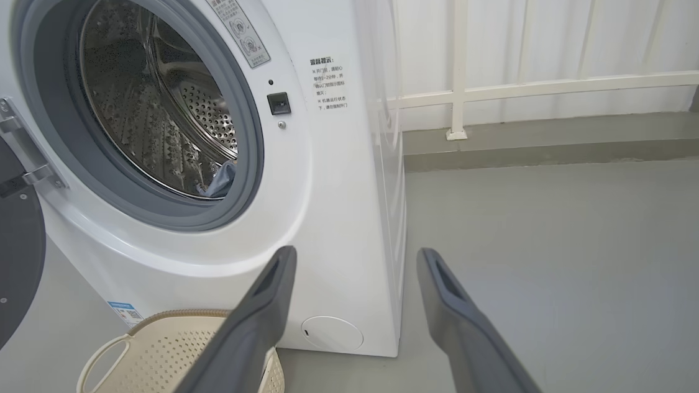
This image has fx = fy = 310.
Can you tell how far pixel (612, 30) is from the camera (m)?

0.862 metres

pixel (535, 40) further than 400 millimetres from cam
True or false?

true

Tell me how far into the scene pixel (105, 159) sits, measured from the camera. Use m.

0.460 metres

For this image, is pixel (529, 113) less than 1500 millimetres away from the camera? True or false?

true

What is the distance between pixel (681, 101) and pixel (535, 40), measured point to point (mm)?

560 millimetres

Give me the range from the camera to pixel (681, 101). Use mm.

961 millimetres

